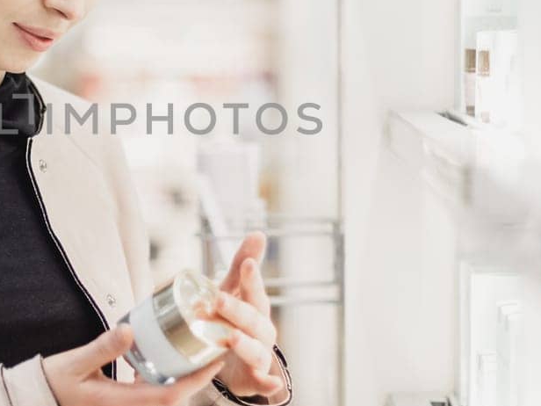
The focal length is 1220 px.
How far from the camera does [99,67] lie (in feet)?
18.9

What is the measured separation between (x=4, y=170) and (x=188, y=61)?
4.60 m

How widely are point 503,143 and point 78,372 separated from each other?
403mm

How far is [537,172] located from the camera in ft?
2.26

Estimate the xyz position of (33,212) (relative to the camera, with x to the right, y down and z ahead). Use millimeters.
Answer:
(-250, 11, 1281)

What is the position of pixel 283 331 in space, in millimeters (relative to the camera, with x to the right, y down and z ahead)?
(52, 585, 5678)

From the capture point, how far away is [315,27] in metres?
2.81

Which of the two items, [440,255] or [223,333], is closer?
[223,333]

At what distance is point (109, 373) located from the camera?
1.35 meters

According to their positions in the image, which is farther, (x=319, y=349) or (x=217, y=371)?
(x=319, y=349)

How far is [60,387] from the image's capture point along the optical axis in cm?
106

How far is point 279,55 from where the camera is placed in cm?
575

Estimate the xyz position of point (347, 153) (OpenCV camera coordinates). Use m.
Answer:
(0.10, -0.07, 1.63)

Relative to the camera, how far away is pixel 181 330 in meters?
1.01

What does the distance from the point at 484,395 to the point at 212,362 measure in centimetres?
42

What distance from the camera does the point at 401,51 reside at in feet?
5.15

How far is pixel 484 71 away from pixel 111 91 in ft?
15.1

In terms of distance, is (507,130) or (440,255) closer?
(507,130)

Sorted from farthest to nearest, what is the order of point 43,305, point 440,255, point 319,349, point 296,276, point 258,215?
point 296,276 > point 319,349 > point 258,215 > point 440,255 > point 43,305

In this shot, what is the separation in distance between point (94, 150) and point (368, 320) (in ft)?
1.53

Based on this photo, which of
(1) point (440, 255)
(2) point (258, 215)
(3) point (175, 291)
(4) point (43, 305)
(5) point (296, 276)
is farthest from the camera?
(5) point (296, 276)

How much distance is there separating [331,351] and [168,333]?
1.36 metres

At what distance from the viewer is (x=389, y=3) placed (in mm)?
1567
